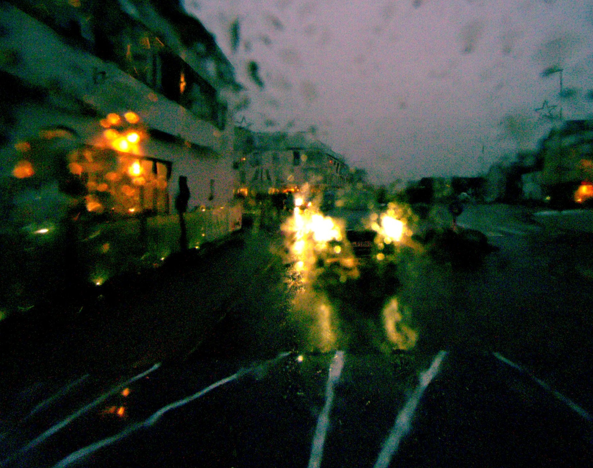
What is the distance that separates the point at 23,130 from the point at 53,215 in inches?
63.6

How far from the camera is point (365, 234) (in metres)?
6.19

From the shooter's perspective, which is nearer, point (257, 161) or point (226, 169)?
point (226, 169)

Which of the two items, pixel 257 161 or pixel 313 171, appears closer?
pixel 313 171

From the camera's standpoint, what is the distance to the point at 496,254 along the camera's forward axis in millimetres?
7240

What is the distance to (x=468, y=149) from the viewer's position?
6904mm

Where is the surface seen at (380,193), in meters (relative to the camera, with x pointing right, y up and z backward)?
(8.93, 4.21, -30.75)

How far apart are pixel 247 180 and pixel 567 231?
50.2 m

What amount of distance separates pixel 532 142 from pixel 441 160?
201ft

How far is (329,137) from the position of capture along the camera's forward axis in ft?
244

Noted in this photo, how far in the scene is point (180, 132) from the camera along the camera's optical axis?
442 inches

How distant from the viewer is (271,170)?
5409 cm

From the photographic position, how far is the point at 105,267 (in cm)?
483

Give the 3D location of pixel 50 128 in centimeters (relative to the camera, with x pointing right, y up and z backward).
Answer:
(-458, 203, -633)

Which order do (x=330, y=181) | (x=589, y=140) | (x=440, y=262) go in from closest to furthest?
1. (x=440, y=262)
2. (x=589, y=140)
3. (x=330, y=181)

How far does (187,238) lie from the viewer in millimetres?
7001

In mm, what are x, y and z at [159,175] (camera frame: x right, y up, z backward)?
(-4454, 1974, -10765)

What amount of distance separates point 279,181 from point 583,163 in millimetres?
44606

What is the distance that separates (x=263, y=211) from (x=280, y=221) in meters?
1.31

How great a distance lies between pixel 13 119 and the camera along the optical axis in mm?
5686

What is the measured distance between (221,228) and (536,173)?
207ft

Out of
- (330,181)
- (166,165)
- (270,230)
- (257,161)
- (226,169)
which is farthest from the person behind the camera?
(330,181)

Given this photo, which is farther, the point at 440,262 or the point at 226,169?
the point at 226,169
